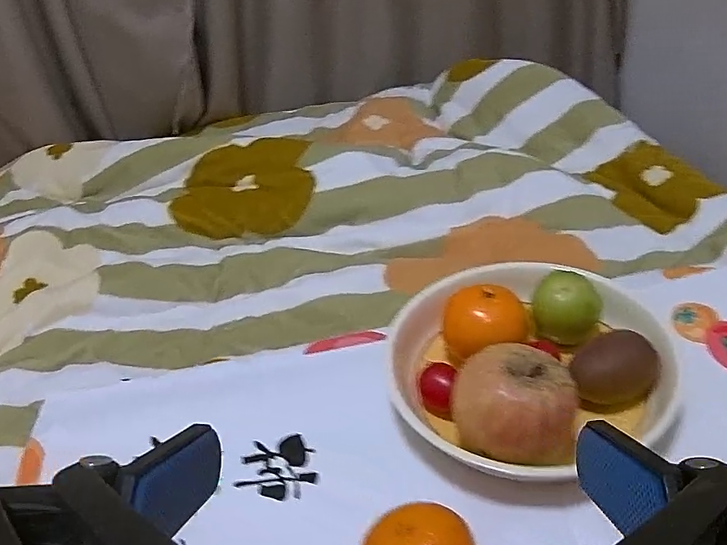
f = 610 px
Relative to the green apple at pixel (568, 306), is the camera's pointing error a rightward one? no
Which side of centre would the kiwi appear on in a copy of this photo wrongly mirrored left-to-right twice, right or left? right
